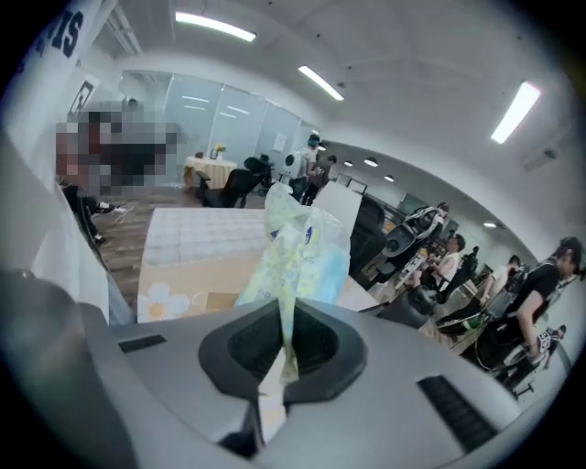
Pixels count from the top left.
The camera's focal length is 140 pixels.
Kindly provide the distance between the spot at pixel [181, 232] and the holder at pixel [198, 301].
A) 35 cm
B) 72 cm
A
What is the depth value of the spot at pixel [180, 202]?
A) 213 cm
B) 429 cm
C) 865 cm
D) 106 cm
A
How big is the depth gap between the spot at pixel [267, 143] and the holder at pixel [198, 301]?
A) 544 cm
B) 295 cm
B
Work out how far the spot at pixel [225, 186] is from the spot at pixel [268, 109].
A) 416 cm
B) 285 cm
B
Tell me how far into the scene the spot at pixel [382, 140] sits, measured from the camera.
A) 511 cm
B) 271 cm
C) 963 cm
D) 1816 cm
B
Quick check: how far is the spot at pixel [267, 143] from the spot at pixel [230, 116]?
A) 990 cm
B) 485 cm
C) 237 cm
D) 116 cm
D
